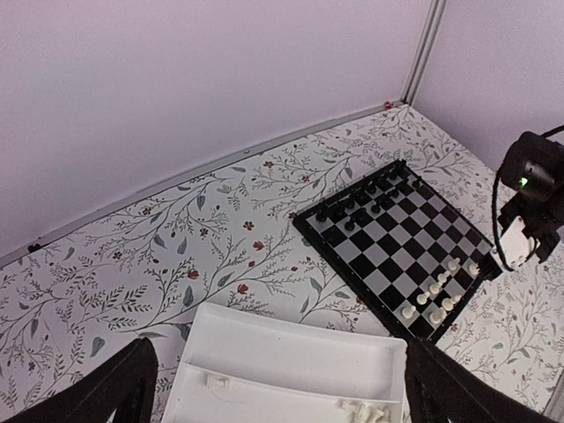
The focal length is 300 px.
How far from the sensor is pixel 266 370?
33.1cm

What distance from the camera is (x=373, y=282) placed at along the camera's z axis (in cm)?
40.3

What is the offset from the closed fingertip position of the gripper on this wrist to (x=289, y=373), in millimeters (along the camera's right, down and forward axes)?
(12, 151, 237)

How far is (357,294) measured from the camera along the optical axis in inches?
16.02

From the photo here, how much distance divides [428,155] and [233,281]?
518mm

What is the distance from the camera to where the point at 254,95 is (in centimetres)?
52.4

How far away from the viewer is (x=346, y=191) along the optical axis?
513mm

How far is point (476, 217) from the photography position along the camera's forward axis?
20.60 inches

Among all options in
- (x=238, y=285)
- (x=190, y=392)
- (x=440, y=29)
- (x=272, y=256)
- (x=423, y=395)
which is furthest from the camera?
(x=440, y=29)

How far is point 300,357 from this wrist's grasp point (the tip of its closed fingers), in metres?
0.286

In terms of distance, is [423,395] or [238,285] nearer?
[423,395]

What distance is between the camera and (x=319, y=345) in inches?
13.99

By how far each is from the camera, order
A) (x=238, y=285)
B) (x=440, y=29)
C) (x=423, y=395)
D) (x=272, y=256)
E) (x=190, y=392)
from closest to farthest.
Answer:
(x=423, y=395) → (x=190, y=392) → (x=238, y=285) → (x=272, y=256) → (x=440, y=29)

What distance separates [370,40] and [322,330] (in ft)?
1.955

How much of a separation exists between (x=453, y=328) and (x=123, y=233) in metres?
0.533

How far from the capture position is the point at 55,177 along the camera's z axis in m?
0.384

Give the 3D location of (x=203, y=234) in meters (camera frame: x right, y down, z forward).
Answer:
(-0.118, 0.042, 0.451)

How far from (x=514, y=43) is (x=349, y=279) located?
0.670 m

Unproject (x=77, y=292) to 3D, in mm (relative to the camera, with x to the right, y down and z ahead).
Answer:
(-298, 126, 364)

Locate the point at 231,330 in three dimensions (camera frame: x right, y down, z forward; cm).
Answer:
(-6.2, 15.7, 36.0)

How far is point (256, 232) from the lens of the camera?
463 millimetres

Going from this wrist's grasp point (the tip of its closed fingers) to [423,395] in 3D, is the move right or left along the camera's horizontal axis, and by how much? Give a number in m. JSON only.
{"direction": "right", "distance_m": 0.048}

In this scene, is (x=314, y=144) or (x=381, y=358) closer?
(x=381, y=358)

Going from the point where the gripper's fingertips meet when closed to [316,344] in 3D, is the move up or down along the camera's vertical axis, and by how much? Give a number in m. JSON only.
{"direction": "down", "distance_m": 0.124}

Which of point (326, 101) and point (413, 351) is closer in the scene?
point (413, 351)

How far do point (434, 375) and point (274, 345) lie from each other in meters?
0.309

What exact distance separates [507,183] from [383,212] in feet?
0.749
